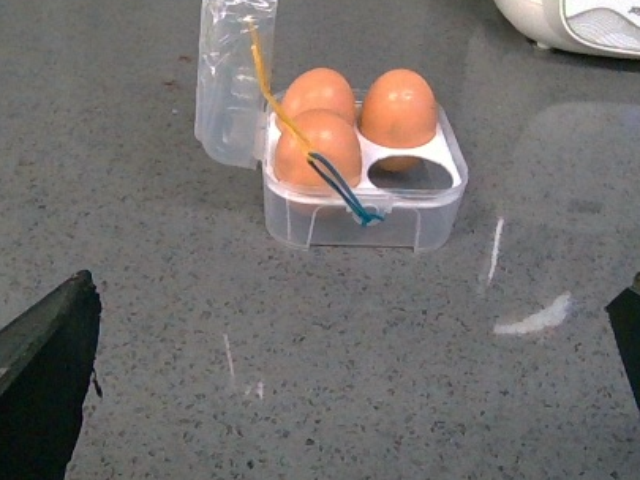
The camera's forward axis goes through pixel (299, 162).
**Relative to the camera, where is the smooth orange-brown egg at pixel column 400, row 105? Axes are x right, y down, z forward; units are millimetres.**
(52, -30, 323)

